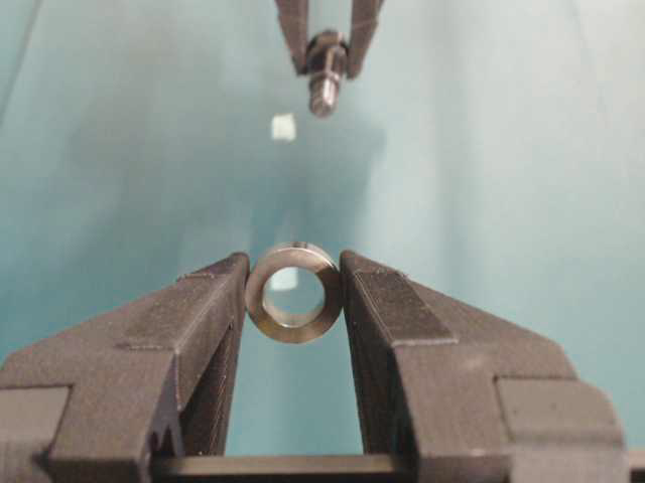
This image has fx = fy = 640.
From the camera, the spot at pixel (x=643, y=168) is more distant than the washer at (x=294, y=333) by 7.3in.
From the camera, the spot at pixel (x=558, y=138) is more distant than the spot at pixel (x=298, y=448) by 3.6in.
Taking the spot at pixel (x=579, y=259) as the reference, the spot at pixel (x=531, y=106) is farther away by 2.0in.
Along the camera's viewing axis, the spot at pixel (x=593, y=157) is 13.8in out.
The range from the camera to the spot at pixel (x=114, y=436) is 2.7in.
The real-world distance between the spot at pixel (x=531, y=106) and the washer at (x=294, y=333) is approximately 10.3in.
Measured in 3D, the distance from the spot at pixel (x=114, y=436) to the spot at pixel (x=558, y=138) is 13.3in.
